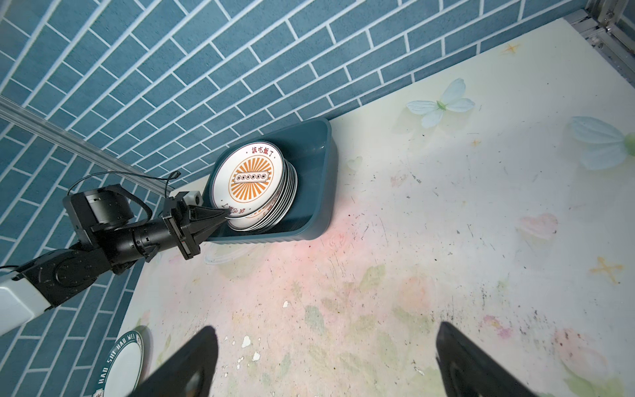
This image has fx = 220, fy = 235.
**Question:** Between the green-lettered plate near (120,364) and the sunburst plate near (249,180), what's the distance?
**Answer:** Somewhere around 54.9cm.

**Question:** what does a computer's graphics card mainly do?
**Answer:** it handles drawing the images and video that show up on the screen.

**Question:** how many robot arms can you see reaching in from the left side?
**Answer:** there is one robot arm reaching in from the left.

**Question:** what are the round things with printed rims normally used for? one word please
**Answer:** eating

**Question:** depth from camera for the dark teal plastic bin near (322,192)
**Answer:** About 37.9cm.

**Question:** Could you check if the green-lettered plate near (120,364) is closer to the camera than 100cm?
**Answer:** yes

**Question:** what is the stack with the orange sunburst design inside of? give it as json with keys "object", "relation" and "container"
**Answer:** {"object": "stack of plates", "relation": "in", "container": "dark teal plastic bin"}

